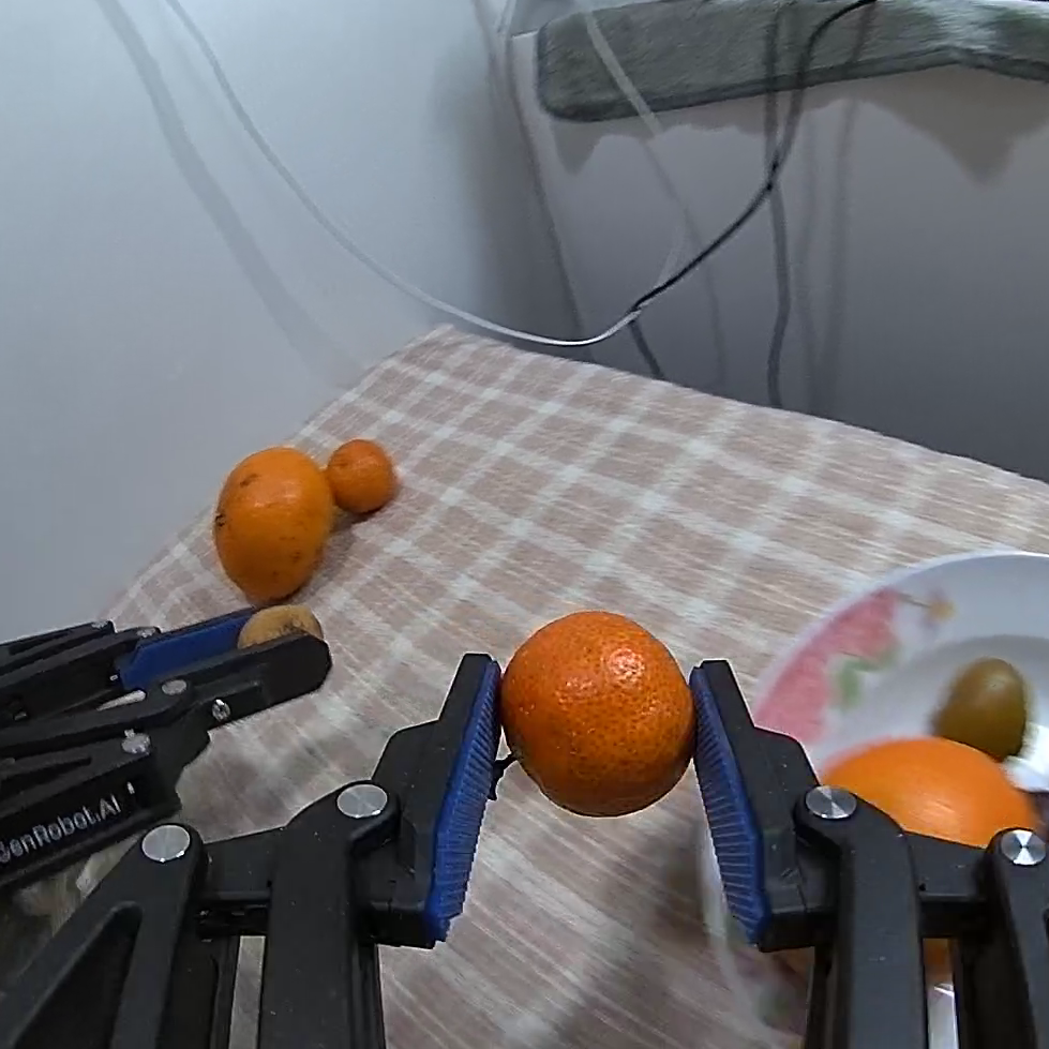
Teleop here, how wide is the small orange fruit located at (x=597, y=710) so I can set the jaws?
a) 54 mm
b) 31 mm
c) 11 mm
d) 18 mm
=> b) 31 mm
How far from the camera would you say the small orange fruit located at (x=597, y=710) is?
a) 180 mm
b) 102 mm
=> b) 102 mm
